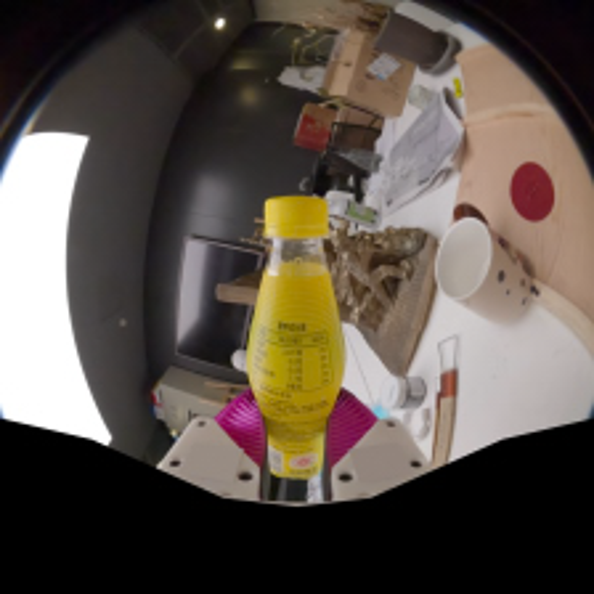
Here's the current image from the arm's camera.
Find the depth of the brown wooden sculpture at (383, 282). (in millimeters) 445 mm.
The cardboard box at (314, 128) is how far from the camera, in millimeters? 1632 mm.
